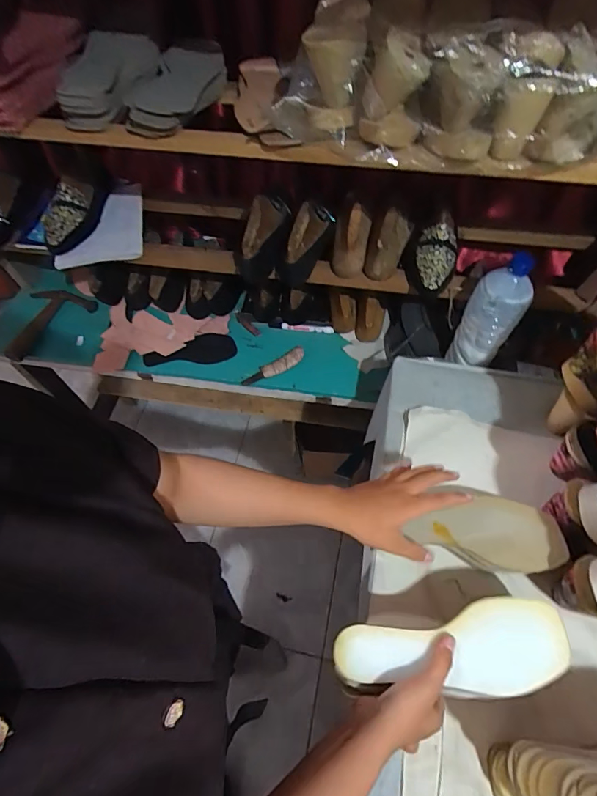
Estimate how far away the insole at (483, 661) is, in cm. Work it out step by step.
Edge pixels: (333, 647), (569, 647)
True size across the line of sight: about 24.2 cm
Size in pixels = 569 - 333 = 236 px
Focal length: about 410 px
Distance = focal length * true size / size in pixels = 410 * 24.2 / 236 = 42.0 cm
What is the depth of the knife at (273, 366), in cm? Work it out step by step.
Edge pixels: (242, 385), (303, 350)
True size across the line of sight: about 15.3 cm
Size in pixels = sqrt((303 - 242)^2 + (385 - 350)^2) = 70 px
Distance = focal length * true size / size in pixels = 410 * 15.3 / 70 = 89.6 cm
